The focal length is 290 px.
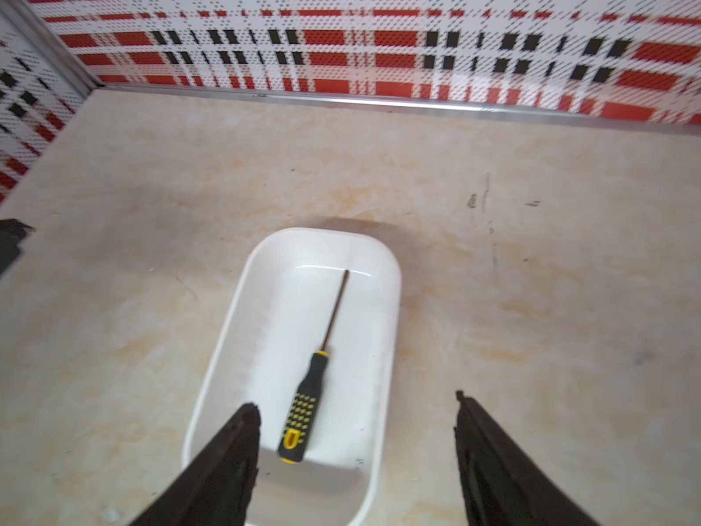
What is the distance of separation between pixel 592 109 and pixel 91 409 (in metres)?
0.758

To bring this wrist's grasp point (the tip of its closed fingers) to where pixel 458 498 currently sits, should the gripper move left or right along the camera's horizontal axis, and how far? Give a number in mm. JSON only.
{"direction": "right", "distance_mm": 94}

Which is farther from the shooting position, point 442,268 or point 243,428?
point 442,268

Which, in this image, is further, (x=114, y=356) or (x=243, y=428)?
(x=114, y=356)

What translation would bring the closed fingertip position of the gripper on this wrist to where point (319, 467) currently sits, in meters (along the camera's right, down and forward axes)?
(-0.030, 0.135, 0.193)

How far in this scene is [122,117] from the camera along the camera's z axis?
0.573 metres

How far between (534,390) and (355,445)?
0.591 ft

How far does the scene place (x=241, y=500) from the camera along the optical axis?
83 mm

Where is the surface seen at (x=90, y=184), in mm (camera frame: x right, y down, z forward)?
(-444, -125, 508)

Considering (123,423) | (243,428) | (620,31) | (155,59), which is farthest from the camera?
(155,59)

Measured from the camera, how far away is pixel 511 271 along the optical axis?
332 millimetres

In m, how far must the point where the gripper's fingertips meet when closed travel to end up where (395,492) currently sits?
0.232

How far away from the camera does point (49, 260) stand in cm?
45.4

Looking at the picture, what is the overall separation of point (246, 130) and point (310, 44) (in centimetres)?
16.5

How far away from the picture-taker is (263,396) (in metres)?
0.320

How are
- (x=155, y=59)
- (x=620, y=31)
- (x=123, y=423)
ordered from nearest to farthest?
(x=123, y=423) < (x=620, y=31) < (x=155, y=59)

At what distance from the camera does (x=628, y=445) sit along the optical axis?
257mm

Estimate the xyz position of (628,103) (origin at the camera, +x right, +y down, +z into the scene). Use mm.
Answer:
(420, -227, 433)

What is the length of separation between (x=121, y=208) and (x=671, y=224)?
74.3 cm

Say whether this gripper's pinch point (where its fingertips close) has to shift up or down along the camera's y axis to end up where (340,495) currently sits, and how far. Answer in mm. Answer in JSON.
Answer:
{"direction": "down", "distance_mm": 150}

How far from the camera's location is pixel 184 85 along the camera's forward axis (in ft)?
1.872

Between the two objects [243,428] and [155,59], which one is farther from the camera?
[155,59]

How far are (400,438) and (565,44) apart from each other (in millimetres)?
511

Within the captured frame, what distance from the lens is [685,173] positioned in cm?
34.6

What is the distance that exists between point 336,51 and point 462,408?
0.518 meters

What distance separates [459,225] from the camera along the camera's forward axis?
1.199 ft

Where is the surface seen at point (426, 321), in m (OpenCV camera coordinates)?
(0.084, 0.060, 0.326)
